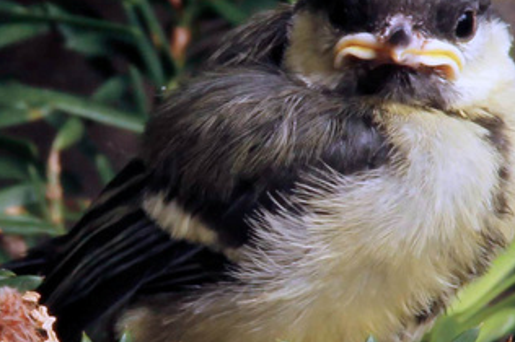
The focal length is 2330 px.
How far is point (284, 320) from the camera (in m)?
0.32
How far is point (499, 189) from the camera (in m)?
0.32
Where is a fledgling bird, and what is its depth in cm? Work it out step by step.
Pixel: (316, 175)
Endpoints: (64, 337), (507, 31)
Size in pixels = √((507 − 64)² + (337 − 31)²) = 538 px
True size ≈ 7.6 cm
Distance = focal length × true size / size in pixels = 2330 × 7.6 / 538 = 32.9 cm
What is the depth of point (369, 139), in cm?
33.2
